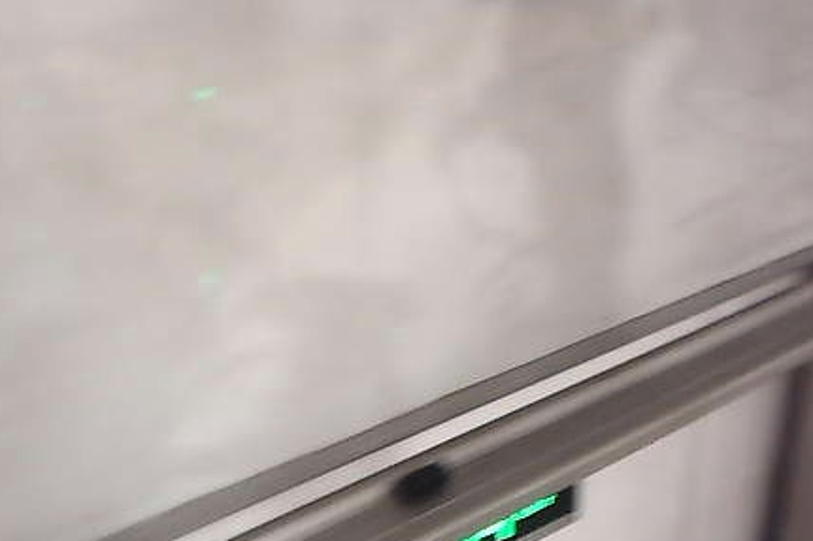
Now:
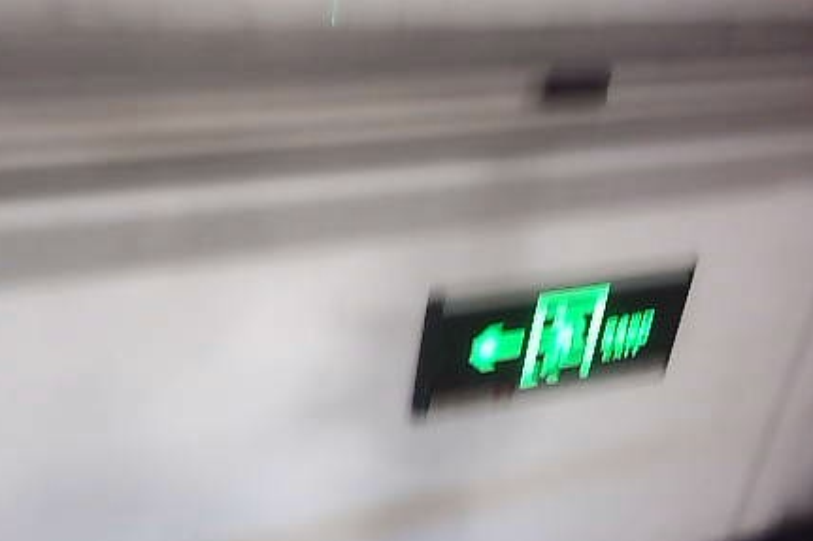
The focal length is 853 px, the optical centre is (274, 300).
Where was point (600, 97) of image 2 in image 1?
[447, 485]
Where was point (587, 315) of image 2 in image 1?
hidden
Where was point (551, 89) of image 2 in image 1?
[404, 488]
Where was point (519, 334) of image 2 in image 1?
hidden
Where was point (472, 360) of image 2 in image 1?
out of view
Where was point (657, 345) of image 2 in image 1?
[567, 502]
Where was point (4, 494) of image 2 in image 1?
out of view
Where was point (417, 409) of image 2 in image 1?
out of view
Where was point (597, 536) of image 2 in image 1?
out of view
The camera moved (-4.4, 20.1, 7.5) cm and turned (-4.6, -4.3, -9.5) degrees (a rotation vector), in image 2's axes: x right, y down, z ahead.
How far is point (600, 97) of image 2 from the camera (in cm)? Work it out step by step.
In image 1: (447, 485)
Lens distortion: small
Corrected for the turn = (447, 485) rotated by (4.6, 4.3, 9.5) degrees = (484, 448)
Disparity in y = 448 - 97 = 351 px
Pixels from centre = 448 - 300 = 148 px
Depth = (focal length * move down - pixels from centre * move ahead) / disparity = (853 * 20.1 - 148 * 7.5) / 351 = (17145.3 - 1110) / 351 = 16035.3 / 351 = 45.7 cm
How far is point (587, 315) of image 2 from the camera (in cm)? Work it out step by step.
In image 1: hidden, so can't triangulate
Depth: about 105.0 cm
